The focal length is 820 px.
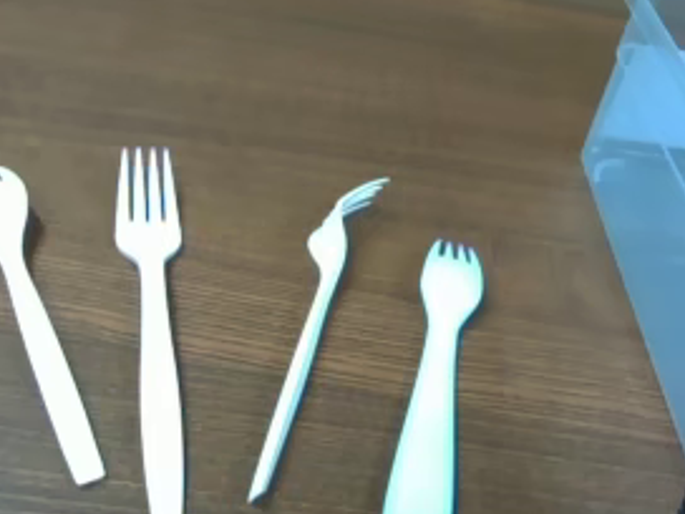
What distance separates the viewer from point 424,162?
42.4 cm

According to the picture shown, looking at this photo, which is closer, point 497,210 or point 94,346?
point 94,346

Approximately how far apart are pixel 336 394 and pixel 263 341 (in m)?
0.035

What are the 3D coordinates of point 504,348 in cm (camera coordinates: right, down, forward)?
(6.5, 3.7, 33.8)

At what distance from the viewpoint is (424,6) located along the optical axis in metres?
0.563

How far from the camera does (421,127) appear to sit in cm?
44.9

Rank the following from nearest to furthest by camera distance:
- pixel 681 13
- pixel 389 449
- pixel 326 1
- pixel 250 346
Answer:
pixel 389 449 < pixel 250 346 < pixel 681 13 < pixel 326 1

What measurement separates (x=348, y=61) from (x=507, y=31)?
13.6 centimetres

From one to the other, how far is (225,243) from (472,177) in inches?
5.56

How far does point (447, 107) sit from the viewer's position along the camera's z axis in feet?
1.541

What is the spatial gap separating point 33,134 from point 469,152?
22.2 centimetres

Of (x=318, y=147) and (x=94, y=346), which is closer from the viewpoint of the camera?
(x=94, y=346)

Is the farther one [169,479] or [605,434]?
[605,434]

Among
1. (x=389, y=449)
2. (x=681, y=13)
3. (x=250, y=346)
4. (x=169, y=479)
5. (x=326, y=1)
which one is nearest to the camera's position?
(x=169, y=479)

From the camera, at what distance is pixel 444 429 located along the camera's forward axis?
0.295 metres

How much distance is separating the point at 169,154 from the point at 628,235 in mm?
219

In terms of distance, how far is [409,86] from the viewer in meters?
0.479

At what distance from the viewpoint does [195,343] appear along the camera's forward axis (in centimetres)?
30.9

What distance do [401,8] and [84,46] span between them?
8.73 inches

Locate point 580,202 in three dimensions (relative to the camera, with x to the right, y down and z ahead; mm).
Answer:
(121, -28, 423)

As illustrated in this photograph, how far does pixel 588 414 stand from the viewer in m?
0.320

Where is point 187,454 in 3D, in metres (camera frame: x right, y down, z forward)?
(-0.052, 0.065, 0.275)

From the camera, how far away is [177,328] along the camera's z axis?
313mm
